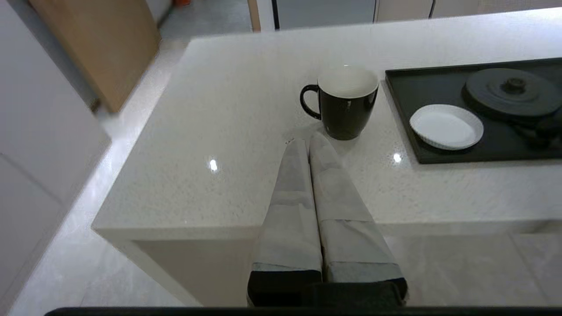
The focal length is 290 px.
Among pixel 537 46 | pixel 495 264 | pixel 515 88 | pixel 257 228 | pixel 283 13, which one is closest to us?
pixel 257 228

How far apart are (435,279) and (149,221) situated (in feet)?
3.715

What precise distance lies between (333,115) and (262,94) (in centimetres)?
20.9

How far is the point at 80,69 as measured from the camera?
1.825 m

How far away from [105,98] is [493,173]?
2.289 meters

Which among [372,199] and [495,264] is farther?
[495,264]

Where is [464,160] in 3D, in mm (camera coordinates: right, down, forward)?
(273, -2, 422)

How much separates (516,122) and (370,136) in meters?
0.232

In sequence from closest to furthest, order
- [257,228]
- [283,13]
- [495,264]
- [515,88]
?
[257,228] < [515,88] < [495,264] < [283,13]

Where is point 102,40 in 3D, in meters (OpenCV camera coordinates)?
(-1.266, -0.862, 1.999)

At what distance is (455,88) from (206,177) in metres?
0.487

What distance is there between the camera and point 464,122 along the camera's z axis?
1.539ft

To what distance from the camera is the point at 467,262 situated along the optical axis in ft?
3.757

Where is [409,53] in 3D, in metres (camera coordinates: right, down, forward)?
(0.291, -0.247, 0.645)

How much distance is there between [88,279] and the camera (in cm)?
129.1

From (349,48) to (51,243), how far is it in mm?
1677

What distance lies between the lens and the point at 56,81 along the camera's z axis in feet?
4.939

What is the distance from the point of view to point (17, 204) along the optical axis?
1297 millimetres

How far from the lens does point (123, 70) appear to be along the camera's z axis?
2243mm

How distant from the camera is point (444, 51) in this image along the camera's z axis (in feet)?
2.089

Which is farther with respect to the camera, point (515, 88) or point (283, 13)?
point (283, 13)

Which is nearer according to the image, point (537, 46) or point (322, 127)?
point (322, 127)

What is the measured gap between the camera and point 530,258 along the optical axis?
1127mm
